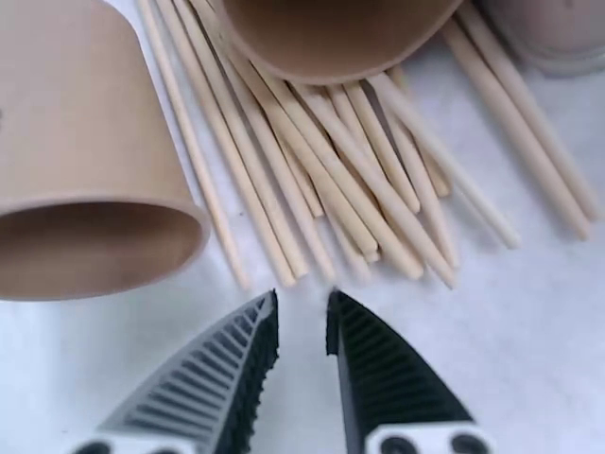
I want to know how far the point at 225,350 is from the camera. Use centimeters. That's 10.2 cm.
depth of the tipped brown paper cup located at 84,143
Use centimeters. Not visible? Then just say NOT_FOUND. Its depth is about 9.9 cm.
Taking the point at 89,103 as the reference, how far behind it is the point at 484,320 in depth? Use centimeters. About 2.6 cm.
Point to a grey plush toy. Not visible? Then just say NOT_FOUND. NOT_FOUND
